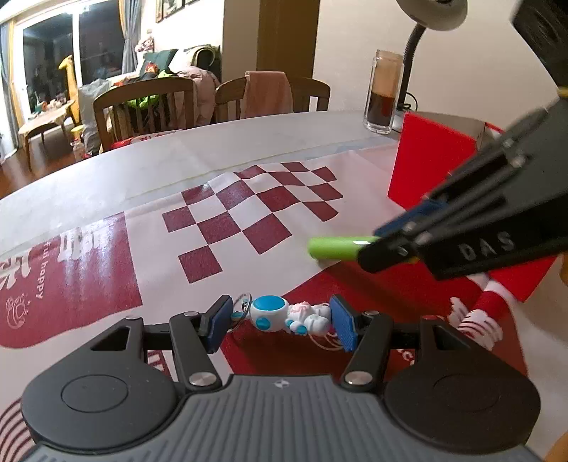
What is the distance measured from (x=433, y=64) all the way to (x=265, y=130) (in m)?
0.617

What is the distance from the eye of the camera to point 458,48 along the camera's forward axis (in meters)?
0.493

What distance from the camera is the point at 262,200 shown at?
0.254 metres

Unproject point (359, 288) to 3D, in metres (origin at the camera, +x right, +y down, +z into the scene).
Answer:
(0.058, 0.038, 0.189)

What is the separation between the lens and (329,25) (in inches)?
32.33

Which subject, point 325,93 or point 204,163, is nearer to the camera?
point 204,163

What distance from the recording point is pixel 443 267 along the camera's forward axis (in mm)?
89

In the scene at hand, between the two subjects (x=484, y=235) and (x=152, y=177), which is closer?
(x=484, y=235)

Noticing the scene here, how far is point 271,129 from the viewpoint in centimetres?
44.5

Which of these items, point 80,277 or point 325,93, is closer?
point 80,277

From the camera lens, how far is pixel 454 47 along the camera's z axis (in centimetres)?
50.0

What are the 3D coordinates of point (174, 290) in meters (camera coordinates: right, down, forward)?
(-0.079, 0.039, 0.183)

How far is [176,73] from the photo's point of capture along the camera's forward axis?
1485 mm

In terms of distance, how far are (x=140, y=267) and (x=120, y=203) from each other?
11.0 cm

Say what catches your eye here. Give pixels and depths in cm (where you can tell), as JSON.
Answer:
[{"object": "glass jar", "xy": [383, 92]}, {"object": "red-and-white printed cover", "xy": [227, 220], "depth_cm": 24.4}]

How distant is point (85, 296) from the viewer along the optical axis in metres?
0.166

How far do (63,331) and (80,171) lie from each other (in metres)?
0.287

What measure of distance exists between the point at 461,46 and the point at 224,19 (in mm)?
1630
